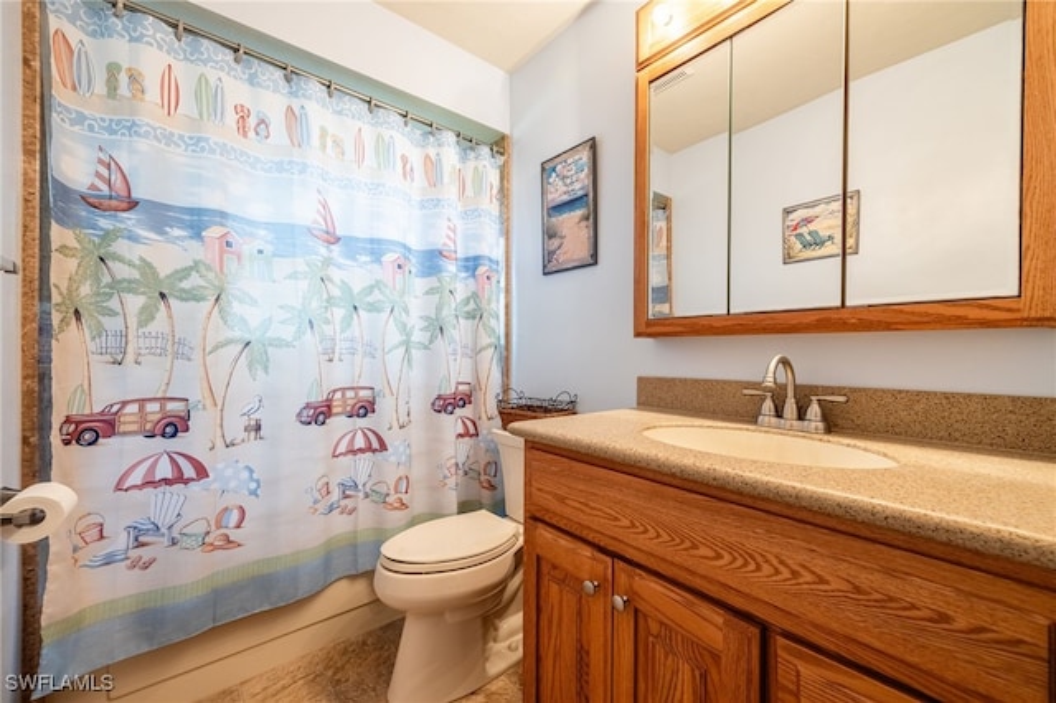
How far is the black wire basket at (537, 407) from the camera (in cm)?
163.5
